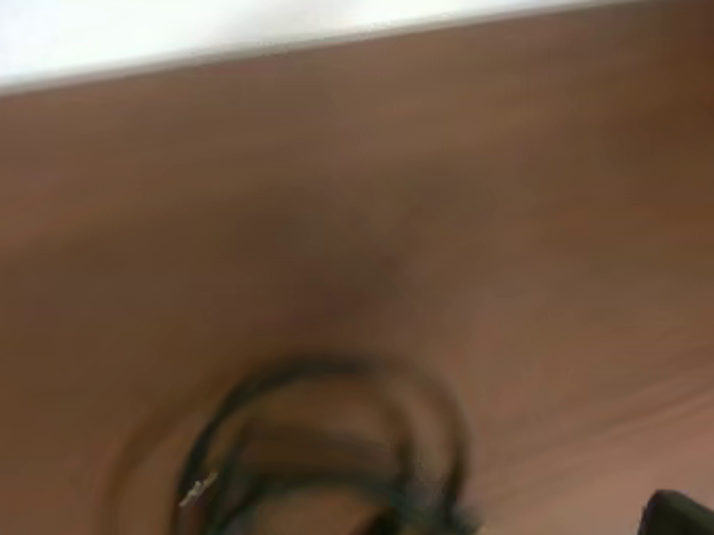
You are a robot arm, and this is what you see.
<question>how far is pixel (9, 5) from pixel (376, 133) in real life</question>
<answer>Around 11.6 inches.</answer>
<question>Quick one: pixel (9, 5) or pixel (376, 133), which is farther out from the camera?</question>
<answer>Pixel (376, 133).</answer>
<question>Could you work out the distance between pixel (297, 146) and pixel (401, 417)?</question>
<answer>Around 9.4 inches.</answer>
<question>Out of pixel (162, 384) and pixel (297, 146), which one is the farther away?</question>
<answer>Pixel (297, 146).</answer>
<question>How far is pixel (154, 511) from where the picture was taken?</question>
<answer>Around 15.3 inches.</answer>
